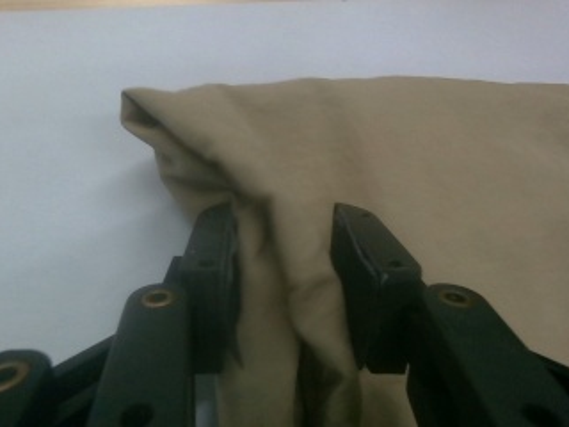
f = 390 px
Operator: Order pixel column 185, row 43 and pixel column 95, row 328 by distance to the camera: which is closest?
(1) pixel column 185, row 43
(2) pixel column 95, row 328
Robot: (2)
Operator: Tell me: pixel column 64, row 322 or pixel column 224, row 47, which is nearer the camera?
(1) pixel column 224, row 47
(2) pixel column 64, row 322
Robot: (2)
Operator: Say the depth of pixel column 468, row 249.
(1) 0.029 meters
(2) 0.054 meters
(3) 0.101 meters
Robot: (3)
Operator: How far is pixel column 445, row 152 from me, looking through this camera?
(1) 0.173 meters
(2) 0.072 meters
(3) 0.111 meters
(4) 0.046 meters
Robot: (3)
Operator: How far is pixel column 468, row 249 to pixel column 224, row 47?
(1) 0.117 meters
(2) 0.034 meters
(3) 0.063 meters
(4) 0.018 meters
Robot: (1)
